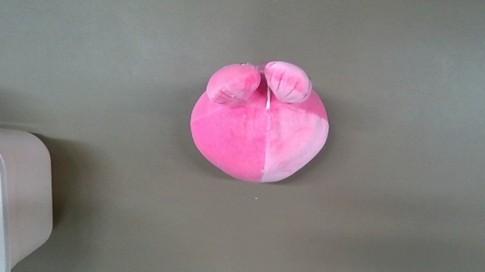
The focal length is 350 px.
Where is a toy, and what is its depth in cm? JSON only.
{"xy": [259, 131], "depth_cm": 40.9}
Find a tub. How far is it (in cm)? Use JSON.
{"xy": [20, 198], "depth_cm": 46.0}
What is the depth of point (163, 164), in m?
0.56
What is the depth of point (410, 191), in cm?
56.6
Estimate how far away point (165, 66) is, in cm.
52.6
